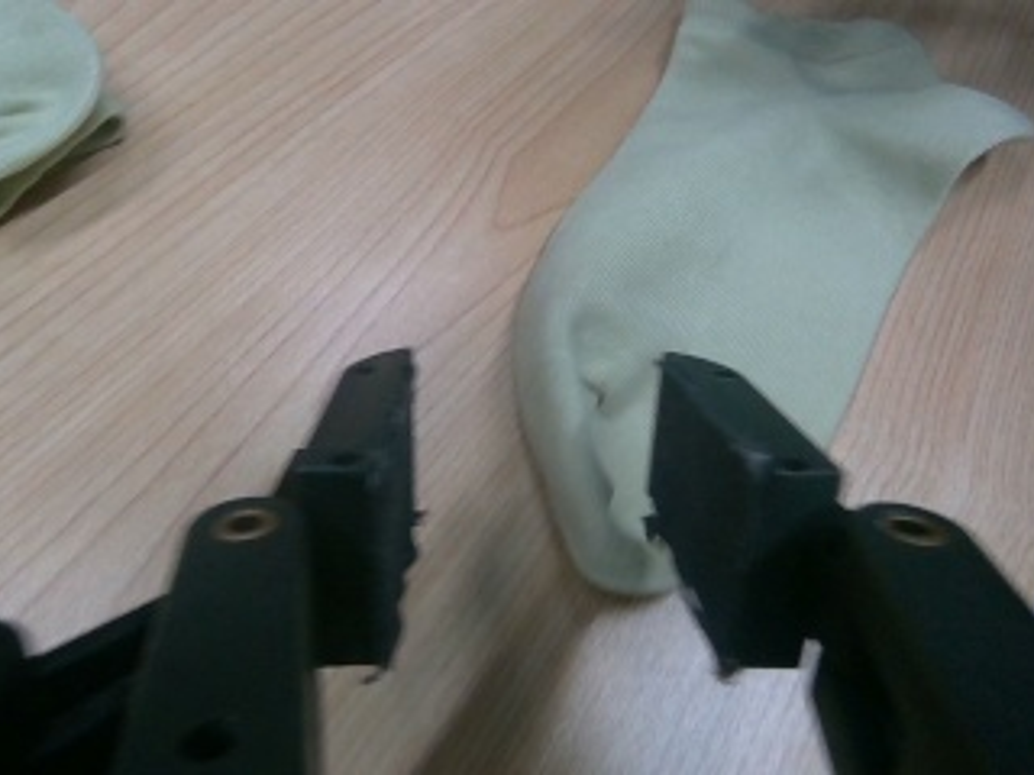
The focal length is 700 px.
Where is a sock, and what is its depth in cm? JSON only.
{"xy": [725, 256], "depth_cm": 15.2}
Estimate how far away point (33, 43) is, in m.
0.151
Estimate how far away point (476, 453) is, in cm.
12.9
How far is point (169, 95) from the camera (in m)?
0.171
